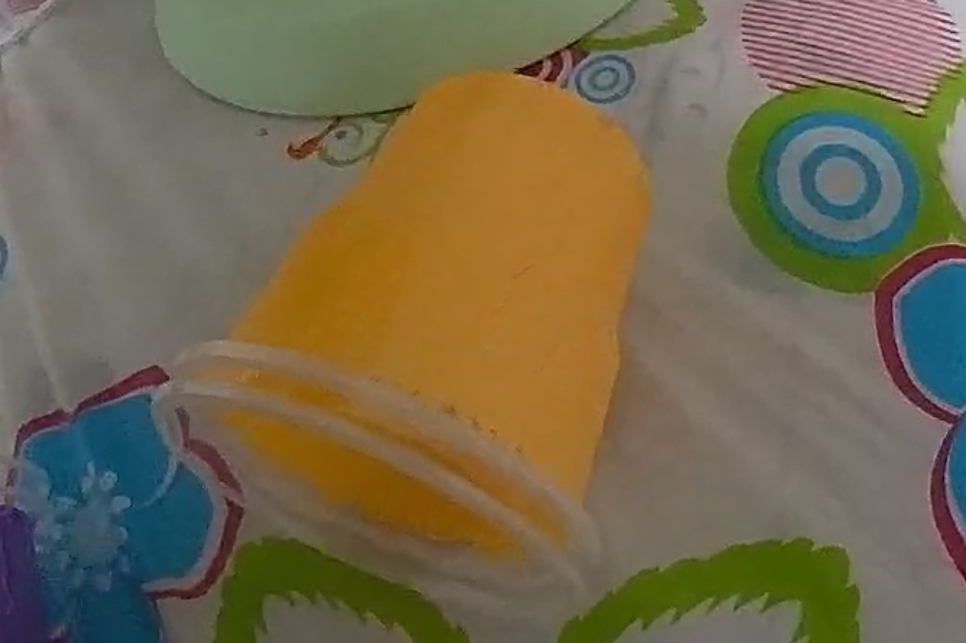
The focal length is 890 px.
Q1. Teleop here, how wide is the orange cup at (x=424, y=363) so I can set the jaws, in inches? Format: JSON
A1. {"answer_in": 2.3}

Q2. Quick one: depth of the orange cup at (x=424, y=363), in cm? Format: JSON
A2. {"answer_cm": 11.9}

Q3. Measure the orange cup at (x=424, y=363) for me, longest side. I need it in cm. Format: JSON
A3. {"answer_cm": 9.2}

